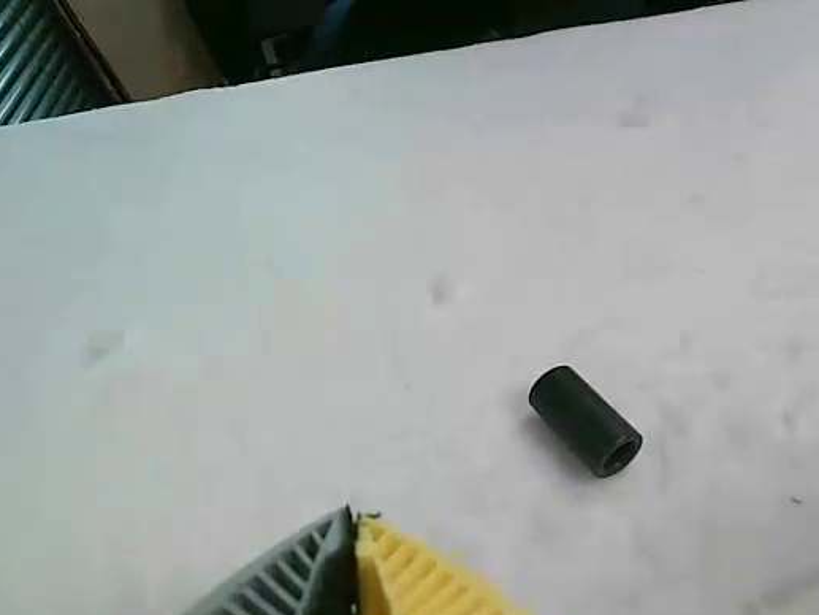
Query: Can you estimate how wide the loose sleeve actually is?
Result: roughly 0.018 metres
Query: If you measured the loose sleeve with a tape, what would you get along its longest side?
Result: roughly 0.037 metres
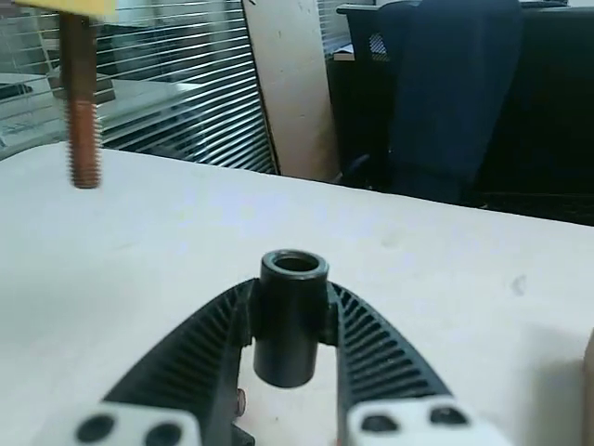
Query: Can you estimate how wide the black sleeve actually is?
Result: roughly 0.022 metres
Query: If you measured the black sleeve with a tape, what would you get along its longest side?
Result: roughly 0.041 metres
